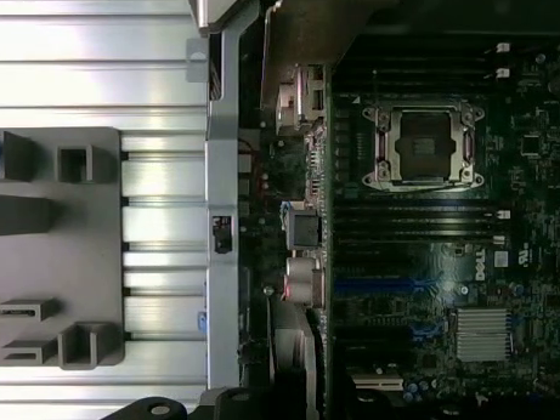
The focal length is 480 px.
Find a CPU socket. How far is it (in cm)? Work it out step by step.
Position in the image: (423, 148)
Edges: (375, 146), (473, 146)
Span in the image = 473 - 375 = 98 px
Real span ~ 8.1 cm
Depth = focal length * real span / span in the image = 480 * 8.1 / 98 = 39.7 cm
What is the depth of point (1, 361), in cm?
41.1
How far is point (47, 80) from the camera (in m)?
0.413
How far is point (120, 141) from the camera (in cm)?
41.3
